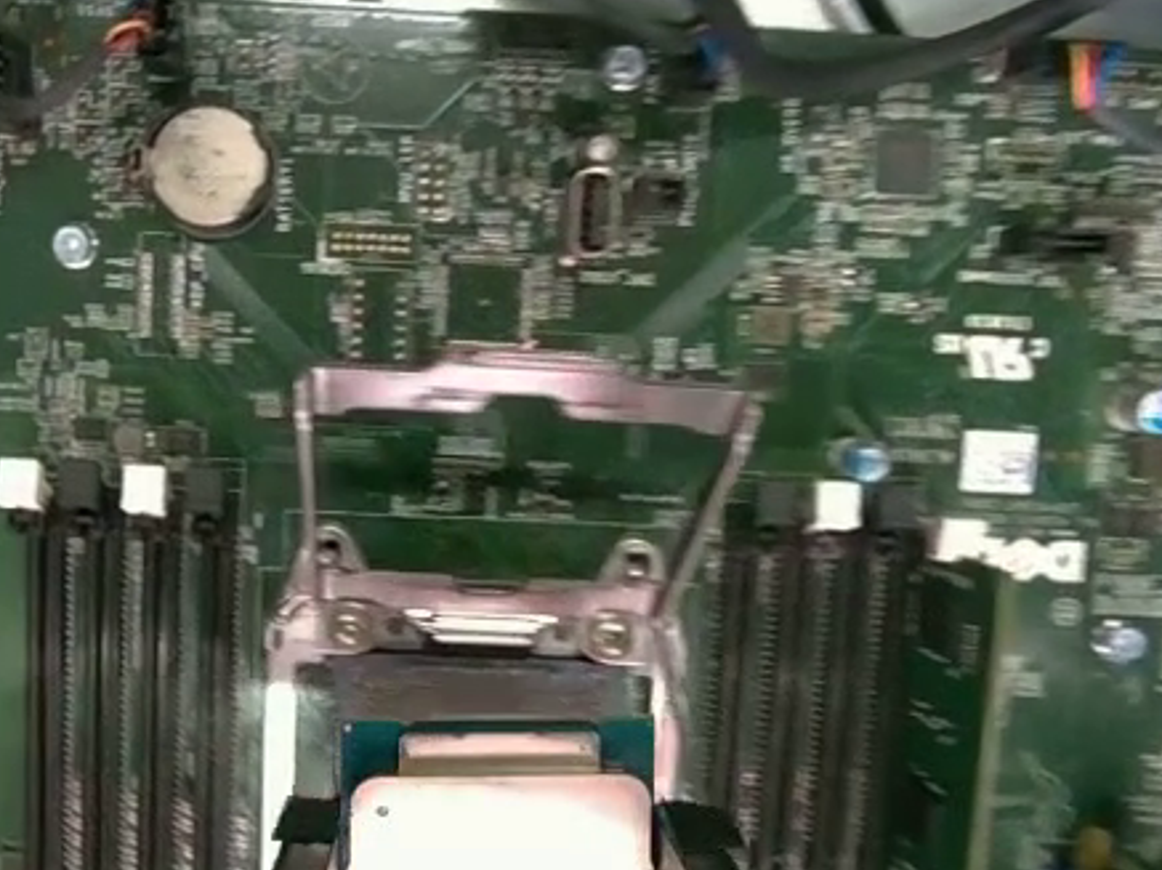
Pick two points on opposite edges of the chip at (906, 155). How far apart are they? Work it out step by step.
Real span ≈ 1.2 cm
Opposite edges: (906, 126), (906, 195)
Span in pixels = 195 - 126 = 69 px
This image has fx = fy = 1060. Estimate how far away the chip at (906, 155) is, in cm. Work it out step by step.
Distance = focal length × real span / span in pixels = 1060 × 1.2 / 69 = 18.4 cm
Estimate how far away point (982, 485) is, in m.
0.195
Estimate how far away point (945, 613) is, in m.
0.177
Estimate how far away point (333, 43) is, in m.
0.184
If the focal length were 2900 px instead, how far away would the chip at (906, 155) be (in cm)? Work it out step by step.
Distance = focal length × real span / span in pixels = 2900 × 1.2 / 69 = 50.4 cm
